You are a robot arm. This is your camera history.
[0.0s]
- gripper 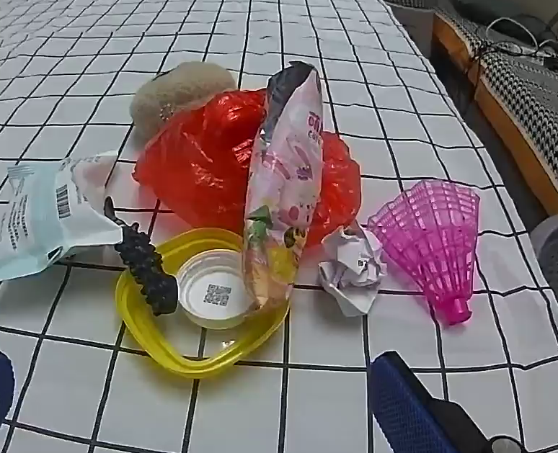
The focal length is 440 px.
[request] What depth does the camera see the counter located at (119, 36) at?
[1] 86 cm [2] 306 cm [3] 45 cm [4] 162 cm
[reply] 3
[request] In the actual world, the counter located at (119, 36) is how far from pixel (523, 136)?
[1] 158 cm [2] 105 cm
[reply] 2
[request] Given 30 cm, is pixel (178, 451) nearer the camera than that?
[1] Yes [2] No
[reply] 1
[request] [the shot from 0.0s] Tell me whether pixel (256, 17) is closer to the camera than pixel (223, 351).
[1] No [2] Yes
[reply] 1
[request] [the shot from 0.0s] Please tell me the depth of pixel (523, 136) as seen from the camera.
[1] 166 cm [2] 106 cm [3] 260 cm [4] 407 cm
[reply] 2
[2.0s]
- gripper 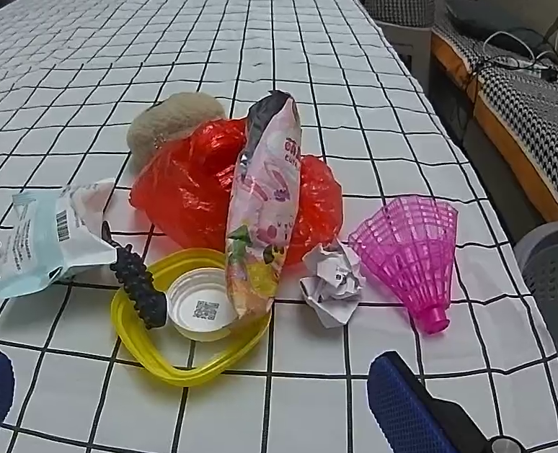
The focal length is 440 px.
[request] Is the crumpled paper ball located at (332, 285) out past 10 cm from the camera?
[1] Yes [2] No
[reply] 1
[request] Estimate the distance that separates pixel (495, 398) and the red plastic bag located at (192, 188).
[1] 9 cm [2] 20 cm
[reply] 2
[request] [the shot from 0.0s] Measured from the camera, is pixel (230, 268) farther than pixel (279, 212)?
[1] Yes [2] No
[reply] 1
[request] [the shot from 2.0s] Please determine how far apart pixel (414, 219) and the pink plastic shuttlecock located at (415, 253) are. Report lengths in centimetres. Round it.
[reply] 2 cm
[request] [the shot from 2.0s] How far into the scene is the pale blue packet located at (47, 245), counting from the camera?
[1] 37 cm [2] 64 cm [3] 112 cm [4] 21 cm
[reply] 4
